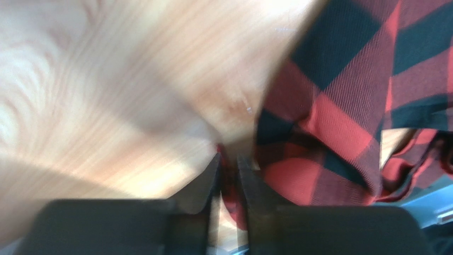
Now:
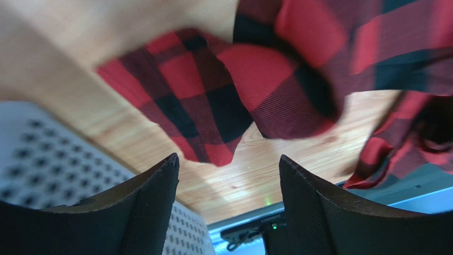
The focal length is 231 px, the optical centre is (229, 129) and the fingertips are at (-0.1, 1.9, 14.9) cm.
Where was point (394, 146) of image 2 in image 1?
[415, 164]
